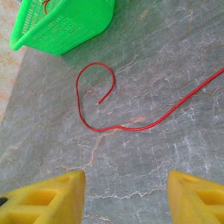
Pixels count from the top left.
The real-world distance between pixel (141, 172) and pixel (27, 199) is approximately 5.9 inches.
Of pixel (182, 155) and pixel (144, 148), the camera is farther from pixel (144, 148).
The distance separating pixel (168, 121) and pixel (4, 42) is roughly 29.3 inches.
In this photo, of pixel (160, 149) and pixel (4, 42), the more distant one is pixel (4, 42).
